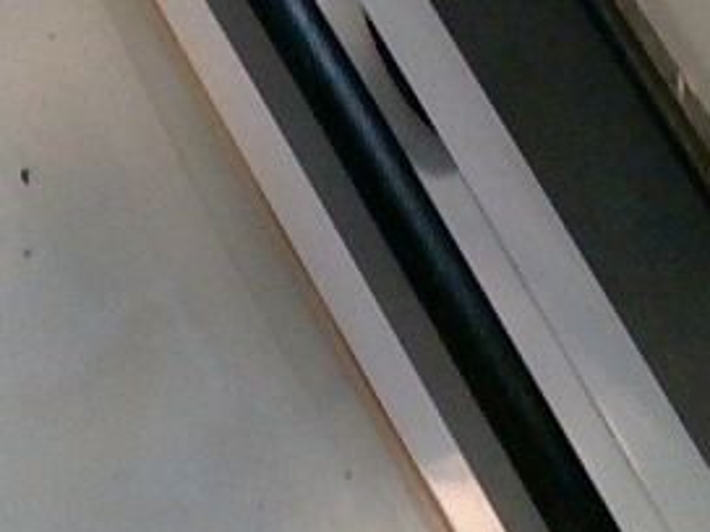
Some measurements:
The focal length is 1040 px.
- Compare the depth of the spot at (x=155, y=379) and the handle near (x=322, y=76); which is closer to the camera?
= handle near (x=322, y=76)
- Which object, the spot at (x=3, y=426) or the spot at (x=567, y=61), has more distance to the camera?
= spot at (x=3, y=426)
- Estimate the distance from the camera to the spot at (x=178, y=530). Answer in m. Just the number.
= 0.264
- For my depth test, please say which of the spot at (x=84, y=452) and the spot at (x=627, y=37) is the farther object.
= spot at (x=84, y=452)
